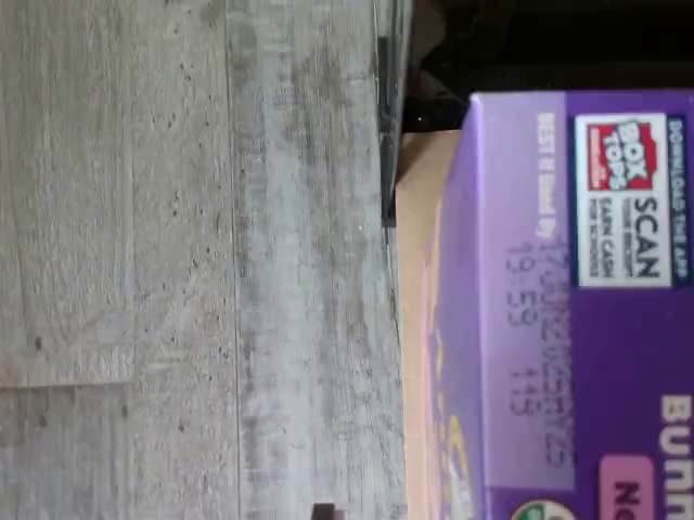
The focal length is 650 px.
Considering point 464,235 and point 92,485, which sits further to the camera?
point 92,485

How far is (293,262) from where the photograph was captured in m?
0.37

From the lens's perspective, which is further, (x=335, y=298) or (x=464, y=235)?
(x=335, y=298)

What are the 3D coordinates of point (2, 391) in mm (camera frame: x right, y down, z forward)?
(-196, 66, 365)

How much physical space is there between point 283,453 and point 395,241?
133 millimetres

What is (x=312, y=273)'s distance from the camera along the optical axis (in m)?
0.37

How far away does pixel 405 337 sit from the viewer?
0.962 feet

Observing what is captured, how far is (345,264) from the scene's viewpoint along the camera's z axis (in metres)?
0.37

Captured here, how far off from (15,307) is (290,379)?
16.0cm

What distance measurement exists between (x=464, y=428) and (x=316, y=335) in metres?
0.26

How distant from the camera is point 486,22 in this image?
0.22 metres

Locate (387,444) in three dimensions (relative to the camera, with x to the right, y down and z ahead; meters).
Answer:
(0.017, 0.095, 0.359)

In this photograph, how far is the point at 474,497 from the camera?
10.1 cm

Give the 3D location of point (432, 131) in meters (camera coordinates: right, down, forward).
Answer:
(0.035, -0.064, 0.299)

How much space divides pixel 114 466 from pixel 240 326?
101 mm

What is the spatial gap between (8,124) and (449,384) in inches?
13.69

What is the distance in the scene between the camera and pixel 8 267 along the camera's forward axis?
0.37 meters

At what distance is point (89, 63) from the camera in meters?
0.38

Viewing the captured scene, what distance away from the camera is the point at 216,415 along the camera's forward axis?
14.22 inches

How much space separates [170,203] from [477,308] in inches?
12.07

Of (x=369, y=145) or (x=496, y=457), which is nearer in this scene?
(x=496, y=457)
